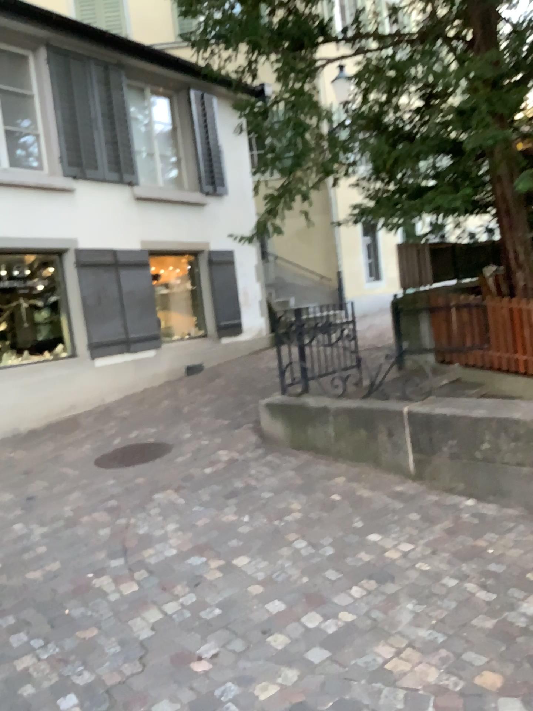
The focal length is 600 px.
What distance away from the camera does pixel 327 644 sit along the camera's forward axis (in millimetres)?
2510

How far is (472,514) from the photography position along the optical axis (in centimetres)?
369

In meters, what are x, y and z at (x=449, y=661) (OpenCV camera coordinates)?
(0.72, 1.23, 2.35)

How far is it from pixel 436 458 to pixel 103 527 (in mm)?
2321

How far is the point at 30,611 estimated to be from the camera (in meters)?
2.97

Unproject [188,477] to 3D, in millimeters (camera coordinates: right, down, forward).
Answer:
(-604, 1026, 4727)

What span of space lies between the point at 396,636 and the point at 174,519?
183 cm

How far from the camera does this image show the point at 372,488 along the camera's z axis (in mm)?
4191

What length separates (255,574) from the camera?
314 centimetres

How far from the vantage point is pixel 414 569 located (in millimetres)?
3055

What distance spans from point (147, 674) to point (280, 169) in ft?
10.5

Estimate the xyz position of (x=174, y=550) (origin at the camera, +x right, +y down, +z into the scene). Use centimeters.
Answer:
(-53, 118, 350)

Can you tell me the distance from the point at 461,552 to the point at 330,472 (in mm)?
1503

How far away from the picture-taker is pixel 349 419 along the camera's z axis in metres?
4.85

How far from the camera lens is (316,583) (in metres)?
3.00

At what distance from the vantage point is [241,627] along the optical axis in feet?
8.77
